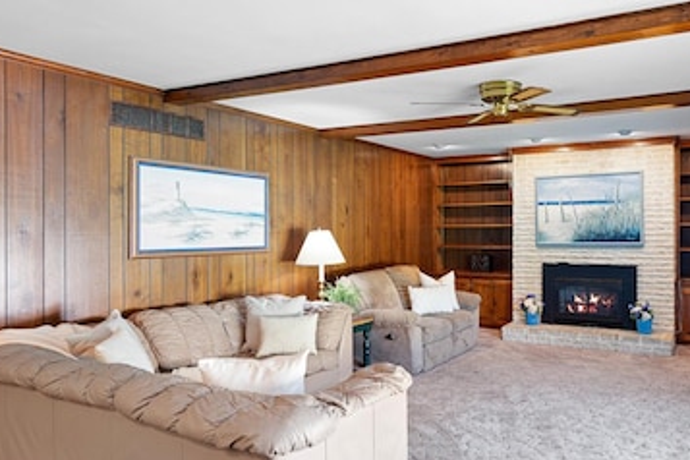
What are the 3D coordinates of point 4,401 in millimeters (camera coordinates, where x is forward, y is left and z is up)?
(3052, 1630, -840)

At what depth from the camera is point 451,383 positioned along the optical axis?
16.0 ft

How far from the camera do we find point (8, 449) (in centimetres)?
308

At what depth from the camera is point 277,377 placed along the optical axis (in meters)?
2.60

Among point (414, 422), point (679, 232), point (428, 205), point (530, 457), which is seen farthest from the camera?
point (428, 205)

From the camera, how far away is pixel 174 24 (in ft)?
9.87

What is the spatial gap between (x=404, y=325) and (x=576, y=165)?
10.3 ft

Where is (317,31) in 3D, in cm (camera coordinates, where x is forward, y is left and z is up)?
(301, 12, 105)

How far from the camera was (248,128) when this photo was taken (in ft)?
17.0

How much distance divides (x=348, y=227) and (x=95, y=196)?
2.92 meters

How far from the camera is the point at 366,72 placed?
348 cm

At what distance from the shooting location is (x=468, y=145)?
692cm

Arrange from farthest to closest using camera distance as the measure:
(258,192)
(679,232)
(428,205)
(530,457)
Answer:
(428,205) → (679,232) → (258,192) → (530,457)

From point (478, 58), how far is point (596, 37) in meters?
0.66

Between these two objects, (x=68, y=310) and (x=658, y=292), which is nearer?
(x=68, y=310)

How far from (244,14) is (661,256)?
5369 millimetres

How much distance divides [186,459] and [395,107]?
11.0 feet

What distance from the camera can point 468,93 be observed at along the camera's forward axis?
4.19 m

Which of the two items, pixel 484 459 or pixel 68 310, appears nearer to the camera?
pixel 484 459

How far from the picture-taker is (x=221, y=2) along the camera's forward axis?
2.70m

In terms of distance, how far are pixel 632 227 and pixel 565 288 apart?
1.14m

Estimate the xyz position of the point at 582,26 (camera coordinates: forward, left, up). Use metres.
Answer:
(2.64, -1.20, 1.03)

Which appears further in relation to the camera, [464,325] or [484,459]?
[464,325]
